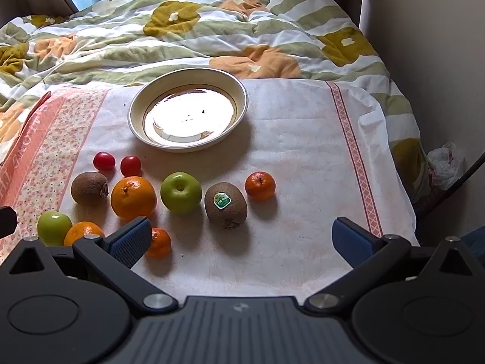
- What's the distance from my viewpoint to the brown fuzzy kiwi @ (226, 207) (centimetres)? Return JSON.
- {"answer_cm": 32.3}
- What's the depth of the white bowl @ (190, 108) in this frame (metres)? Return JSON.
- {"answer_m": 0.479}
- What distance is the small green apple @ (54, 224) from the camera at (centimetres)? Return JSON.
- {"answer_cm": 30.3}
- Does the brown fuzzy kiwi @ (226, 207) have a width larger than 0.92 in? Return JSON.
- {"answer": true}
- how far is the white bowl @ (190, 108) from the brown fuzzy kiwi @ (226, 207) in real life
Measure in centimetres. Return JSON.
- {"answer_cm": 22.1}
